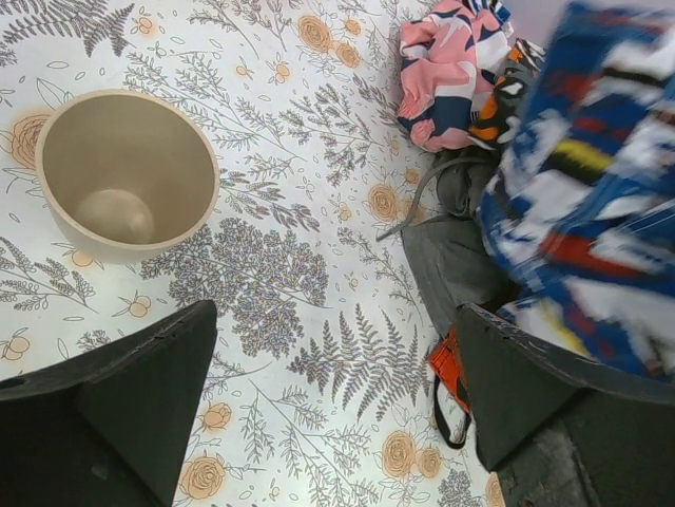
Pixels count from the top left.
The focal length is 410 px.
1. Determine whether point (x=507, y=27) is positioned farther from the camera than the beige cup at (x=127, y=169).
yes
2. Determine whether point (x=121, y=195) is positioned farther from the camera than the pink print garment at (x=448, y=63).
no
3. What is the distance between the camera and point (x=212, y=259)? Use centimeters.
31.0 cm
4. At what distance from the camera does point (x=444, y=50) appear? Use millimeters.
392 mm
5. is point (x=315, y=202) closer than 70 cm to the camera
yes
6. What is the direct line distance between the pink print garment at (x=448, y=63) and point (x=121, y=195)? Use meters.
0.309 m
